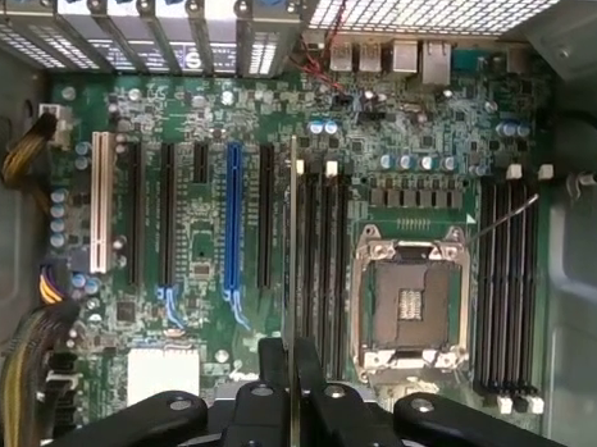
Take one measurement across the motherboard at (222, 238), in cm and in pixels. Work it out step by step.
True span: about 27.3 cm
Edge pixels: (48, 245), (480, 228)
Span in the image = sqrt((480 - 48)^2 + (245 - 228)^2) = 432 px
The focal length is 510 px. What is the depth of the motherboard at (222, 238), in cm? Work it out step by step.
Depth = focal length * true span / span in the image = 510 * 27.3 / 432 = 32.2 cm
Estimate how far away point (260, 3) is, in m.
0.21
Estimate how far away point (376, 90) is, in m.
0.32
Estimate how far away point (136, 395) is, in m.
0.31
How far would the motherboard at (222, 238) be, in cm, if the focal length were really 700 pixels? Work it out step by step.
Depth = focal length * true span / span in the image = 700 * 27.3 / 432 = 44.2 cm
